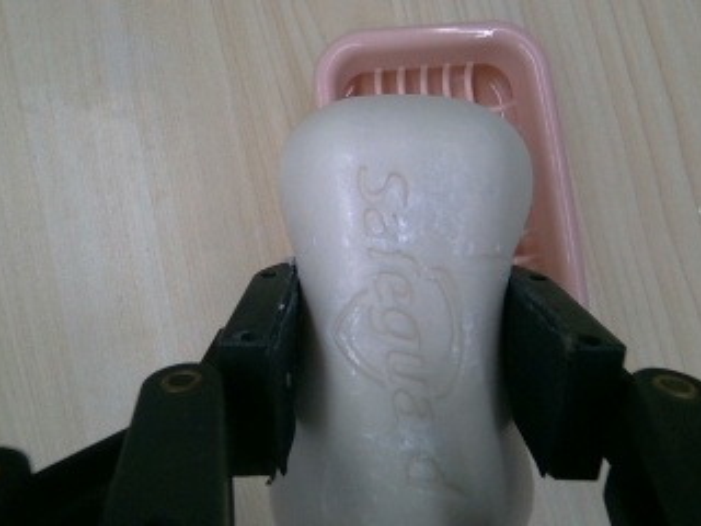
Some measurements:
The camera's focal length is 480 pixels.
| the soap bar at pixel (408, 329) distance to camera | 6.9 centimetres |
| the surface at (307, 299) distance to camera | 7.8 centimetres |
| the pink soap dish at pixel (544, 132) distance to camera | 16.4 centimetres |
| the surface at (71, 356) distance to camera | 17.9 centimetres |
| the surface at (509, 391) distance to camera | 7.9 centimetres |
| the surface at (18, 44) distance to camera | 19.0 centimetres |
